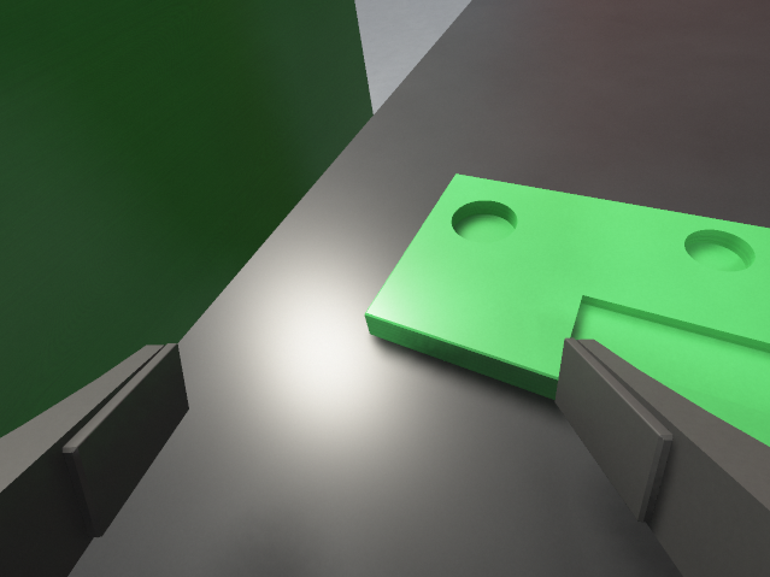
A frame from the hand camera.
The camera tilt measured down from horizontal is 48°.
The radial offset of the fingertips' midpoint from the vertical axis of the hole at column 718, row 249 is 10.6 centimetres.
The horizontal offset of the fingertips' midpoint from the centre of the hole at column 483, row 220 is 7.5 centimetres.
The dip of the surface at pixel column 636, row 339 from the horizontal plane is 0°.
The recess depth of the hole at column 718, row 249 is 0.5 centimetres.
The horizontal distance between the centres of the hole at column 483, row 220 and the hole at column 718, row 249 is 6.8 centimetres.
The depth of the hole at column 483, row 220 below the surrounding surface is 0.6 centimetres.
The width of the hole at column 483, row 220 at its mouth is 2.2 centimetres.
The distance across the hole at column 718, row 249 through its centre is 1.7 centimetres.
